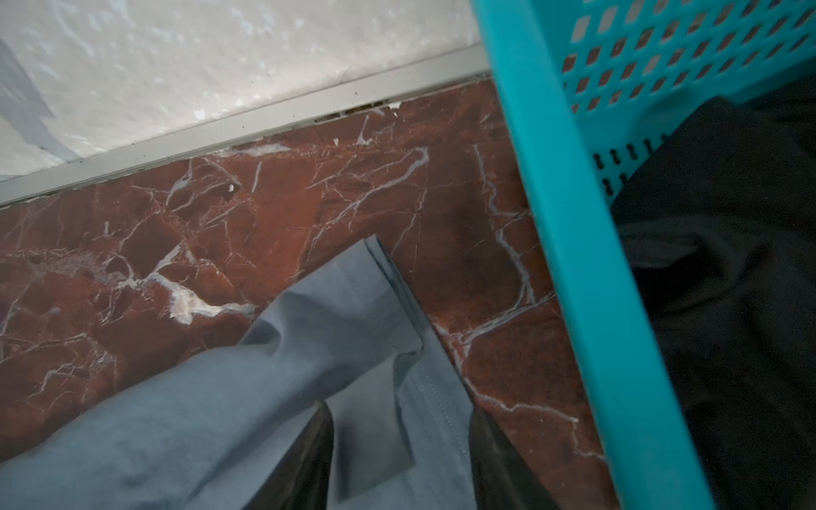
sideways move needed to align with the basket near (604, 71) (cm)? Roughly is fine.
10 centimeters to the right
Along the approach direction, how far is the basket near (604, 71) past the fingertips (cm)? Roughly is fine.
9 centimeters
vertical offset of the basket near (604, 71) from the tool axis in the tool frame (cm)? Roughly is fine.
10 centimeters up
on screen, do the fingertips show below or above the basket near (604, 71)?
below
